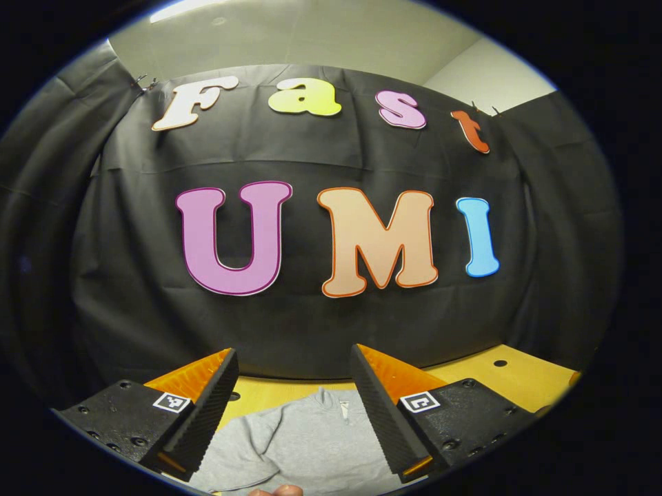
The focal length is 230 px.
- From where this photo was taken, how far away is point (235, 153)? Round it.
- 50 centimetres
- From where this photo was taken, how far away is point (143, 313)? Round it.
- 42 centimetres
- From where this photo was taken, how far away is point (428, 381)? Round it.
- 9 centimetres
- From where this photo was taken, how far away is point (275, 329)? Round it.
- 51 centimetres
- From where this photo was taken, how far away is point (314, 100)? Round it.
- 55 centimetres
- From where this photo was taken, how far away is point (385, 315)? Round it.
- 54 centimetres
